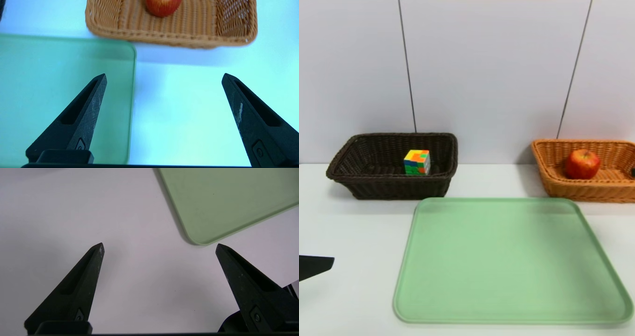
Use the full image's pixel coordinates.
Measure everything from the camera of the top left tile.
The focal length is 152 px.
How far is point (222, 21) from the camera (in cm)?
33.0
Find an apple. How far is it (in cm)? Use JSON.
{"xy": [163, 7], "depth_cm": 30.2}
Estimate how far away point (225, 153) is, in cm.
29.4
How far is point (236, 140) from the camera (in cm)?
30.0
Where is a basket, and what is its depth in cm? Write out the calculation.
Position in the image: (173, 38)
Opposite edges: (86, 24), (257, 24)
Size in the image = 257 − 86 = 171 px
True size ≈ 29.2 cm
Distance from the camera = focal length × true size ÷ size in the image = 152 × 29.2 ÷ 171 = 26.0 cm
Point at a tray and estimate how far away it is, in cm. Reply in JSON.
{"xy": [58, 69], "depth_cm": 31.9}
